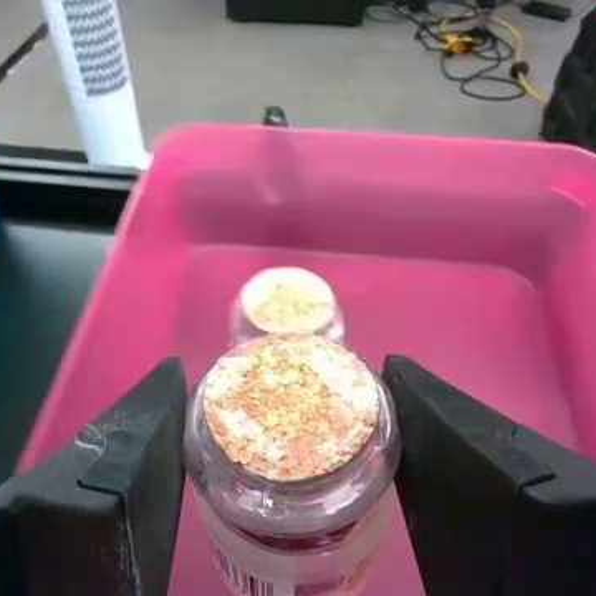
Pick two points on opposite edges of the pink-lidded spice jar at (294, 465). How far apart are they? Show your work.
Physical size ≈ 3.4 cm
Opposite edges: (186, 465), (396, 465)
Size in pixels = 396 − 186 = 210 px
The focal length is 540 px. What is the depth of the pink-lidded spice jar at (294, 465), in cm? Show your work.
Depth = focal length × physical size / size in pixels = 540 × 3.4 / 210 = 8.7 cm
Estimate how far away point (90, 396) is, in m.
0.174
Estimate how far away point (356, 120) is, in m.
1.906
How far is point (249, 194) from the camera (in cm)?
25.1
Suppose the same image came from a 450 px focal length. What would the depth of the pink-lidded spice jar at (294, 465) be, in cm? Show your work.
Depth = focal length × physical size / size in pixels = 450 × 3.4 / 210 = 7.3 cm
